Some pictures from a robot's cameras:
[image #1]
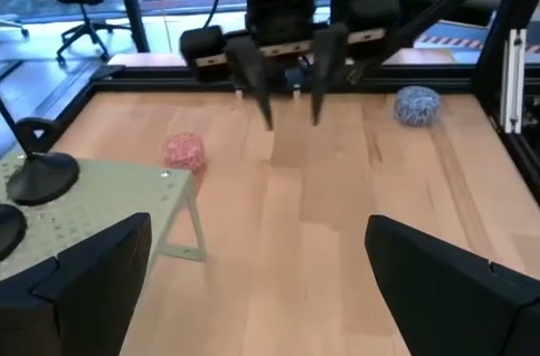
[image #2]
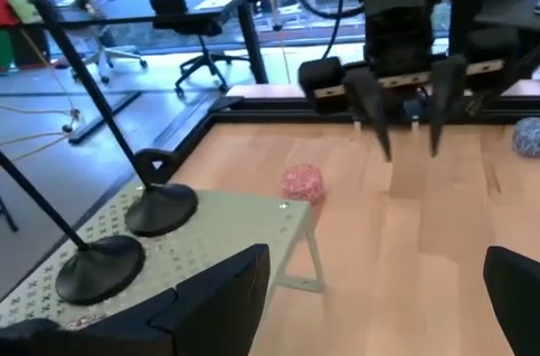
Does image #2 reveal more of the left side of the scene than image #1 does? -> yes
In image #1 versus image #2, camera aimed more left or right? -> right
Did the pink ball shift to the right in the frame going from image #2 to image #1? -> no
